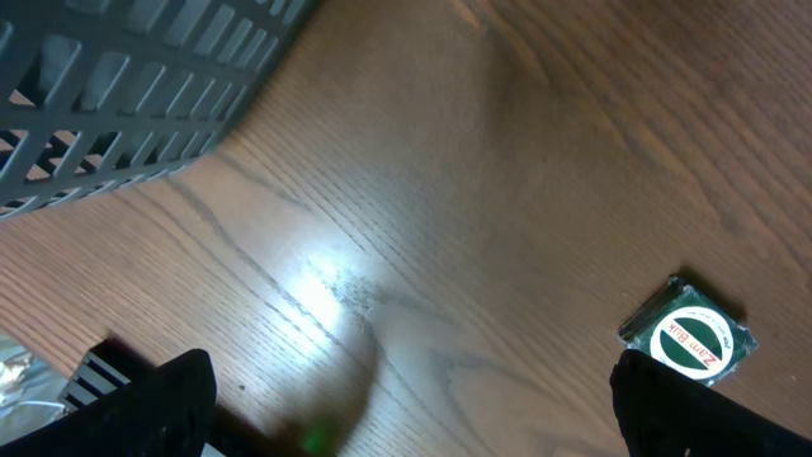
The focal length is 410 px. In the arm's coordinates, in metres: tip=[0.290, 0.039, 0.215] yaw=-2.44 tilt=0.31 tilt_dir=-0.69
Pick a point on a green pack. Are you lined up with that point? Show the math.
Green pack: at (680, 329)
Where the gripper would land: (423, 230)
Gap right in the picture: about 0.184 m
Gap up in the picture: about -0.063 m
Picture right, in the arm's axes = (cos(yaw), sin(yaw)) = (cos(-2.44), sin(-2.44)) = (-0.764, -0.645)
Picture up, in the arm's axes = (-sin(yaw), cos(yaw)) = (0.645, -0.764)
Move = gap right * picture right + gap up * picture up = 0.184 * (-0.764, -0.645) + (-0.063) * (0.645, -0.764) = (-0.181, -0.071) m
Goal = tip + move = (0.290, 0.039) + (-0.181, -0.071) = (0.109, -0.032) m
Distance to move = sqrt((-0.181)^2 + (-0.071)^2) = 0.194 m
Lined up (within 0.02 m)? 0.194 >= 0.02, so no
